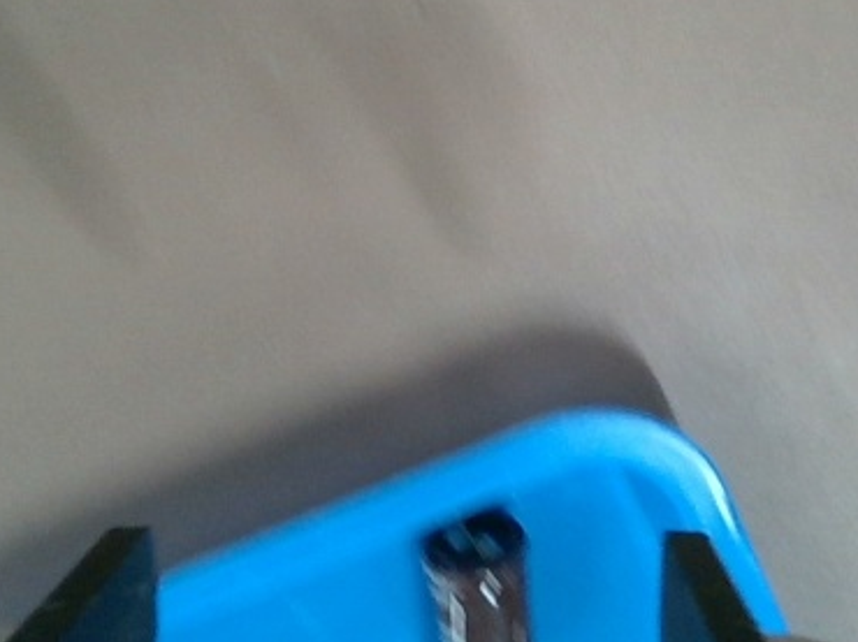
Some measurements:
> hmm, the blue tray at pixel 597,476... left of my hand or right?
right
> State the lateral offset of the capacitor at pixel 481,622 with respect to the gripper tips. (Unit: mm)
15 millimeters right
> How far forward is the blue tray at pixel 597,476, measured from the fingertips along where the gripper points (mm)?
approx. 98 millimeters
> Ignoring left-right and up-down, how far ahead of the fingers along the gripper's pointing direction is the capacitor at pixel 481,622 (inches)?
approx. 3 inches
